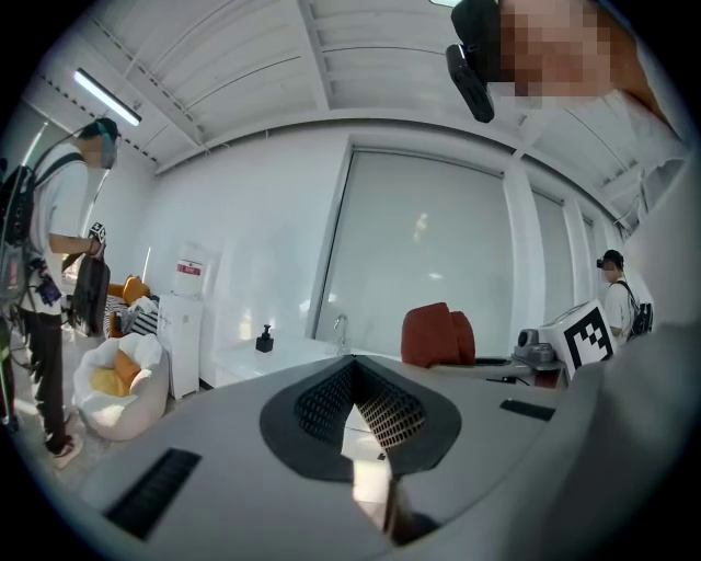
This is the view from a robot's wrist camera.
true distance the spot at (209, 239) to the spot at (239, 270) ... 0.58 metres
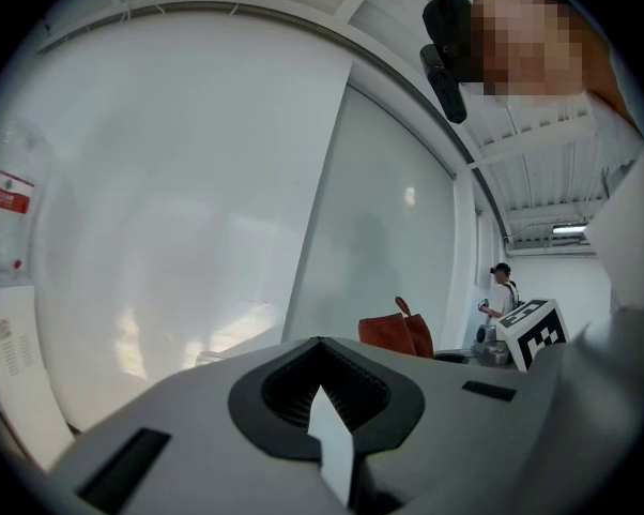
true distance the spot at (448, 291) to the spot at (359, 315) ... 1.16 metres
